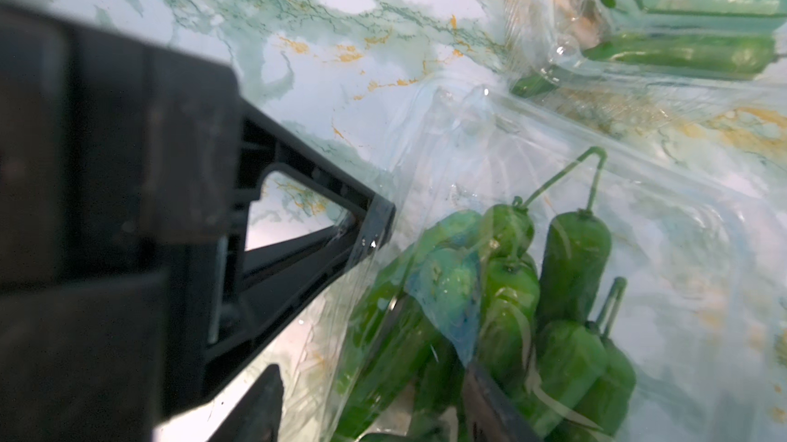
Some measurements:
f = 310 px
What's the approach distance from the fingertips to the container at 696,239, in mm? Roughly is fine. Answer in JSON. -> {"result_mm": 85}
Estimate the left/right move needed to align the gripper with the container at 696,239. Give it in mm. Roughly is fine. Answer in JSON. Use signs: + is right. -> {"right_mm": 185}
